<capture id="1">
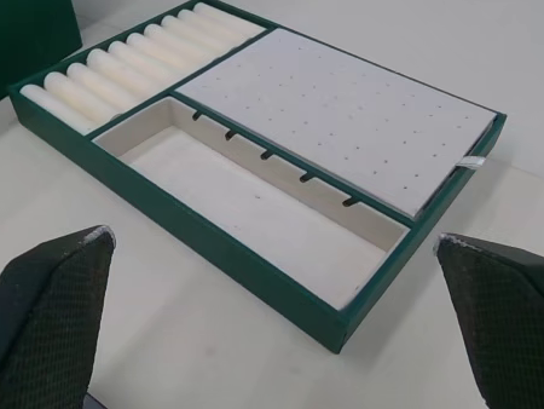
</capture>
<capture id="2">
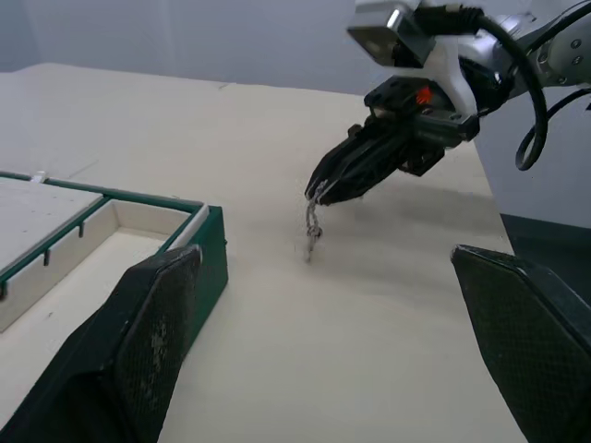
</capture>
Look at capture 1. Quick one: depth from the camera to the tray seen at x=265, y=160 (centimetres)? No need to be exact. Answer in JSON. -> {"result_cm": 23}
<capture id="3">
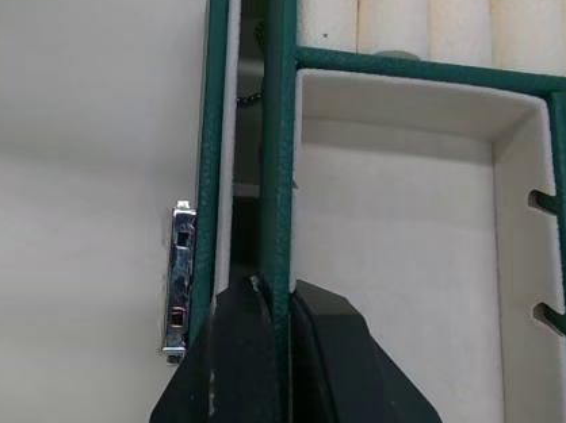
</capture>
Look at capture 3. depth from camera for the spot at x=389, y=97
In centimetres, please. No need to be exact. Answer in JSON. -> {"result_cm": 12}
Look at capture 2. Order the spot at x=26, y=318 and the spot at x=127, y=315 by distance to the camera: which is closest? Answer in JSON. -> {"result": "spot at x=127, y=315"}
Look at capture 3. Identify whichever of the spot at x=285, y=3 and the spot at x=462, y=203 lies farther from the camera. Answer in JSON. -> {"result": "spot at x=462, y=203"}
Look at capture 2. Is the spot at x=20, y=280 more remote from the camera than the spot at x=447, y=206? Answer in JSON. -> {"result": false}
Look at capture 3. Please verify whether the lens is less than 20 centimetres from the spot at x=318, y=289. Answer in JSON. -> {"result": true}
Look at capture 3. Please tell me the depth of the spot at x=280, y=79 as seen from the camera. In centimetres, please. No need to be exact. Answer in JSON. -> {"result_cm": 10}
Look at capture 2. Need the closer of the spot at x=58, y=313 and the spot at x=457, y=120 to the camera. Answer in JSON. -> {"result": "spot at x=58, y=313"}
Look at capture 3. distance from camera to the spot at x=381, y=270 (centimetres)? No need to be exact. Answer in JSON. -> {"result_cm": 12}
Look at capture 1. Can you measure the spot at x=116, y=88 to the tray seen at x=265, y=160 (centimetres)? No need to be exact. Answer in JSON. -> {"result_cm": 10}
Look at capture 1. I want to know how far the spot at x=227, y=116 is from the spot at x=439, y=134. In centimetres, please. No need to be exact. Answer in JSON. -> {"result_cm": 11}
